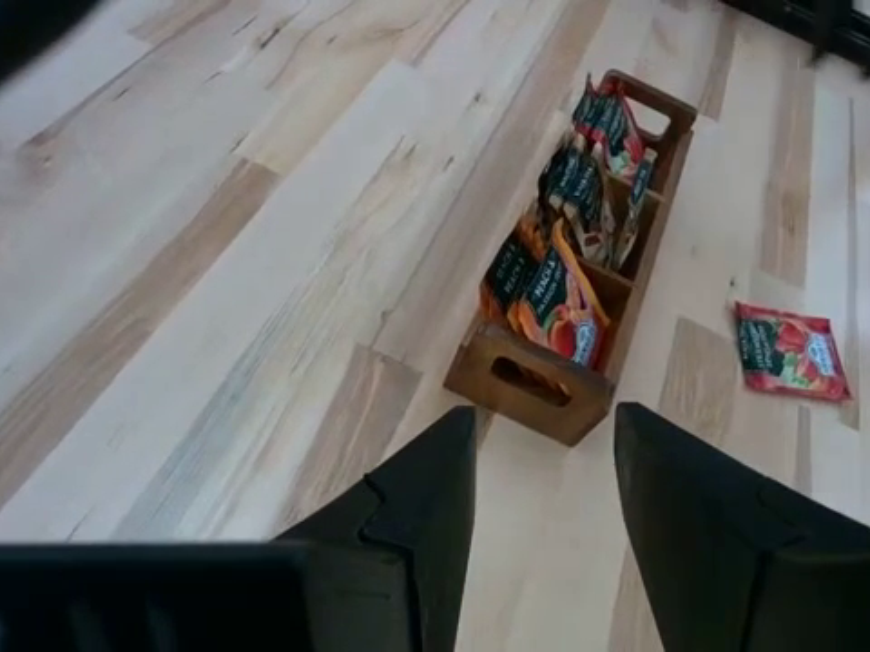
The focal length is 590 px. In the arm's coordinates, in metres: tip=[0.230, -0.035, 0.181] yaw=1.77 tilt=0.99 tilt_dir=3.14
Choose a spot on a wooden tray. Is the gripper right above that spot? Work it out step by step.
Wooden tray: pixel (486, 377)
Spot straight below the gripper: (393, 610)
Error right in the picture ≈ 0.030 m
Error up in the picture ≈ 0.103 m
Picture right, in the arm's axes = (cos(yaw), sin(yaw)) = (cos(1.77), sin(1.77)) = (-0.198, 0.980)
Picture up, in the arm's axes = (-sin(yaw), cos(yaw)) = (-0.980, -0.198)
Move = error right · picture right + error up · picture up = 0.030 · (-0.198, 0.980) + 0.103 · (-0.980, -0.198) = (-0.107, 0.009) m
Goal = tip + move = (0.230, -0.035) + (-0.107, 0.009) = (0.123, -0.026) m
Length of the move = √((-0.107)² + 0.009²) = 0.107 m
Lined up (within 0.02 m)? 0.107 ≥ 0.02, so no
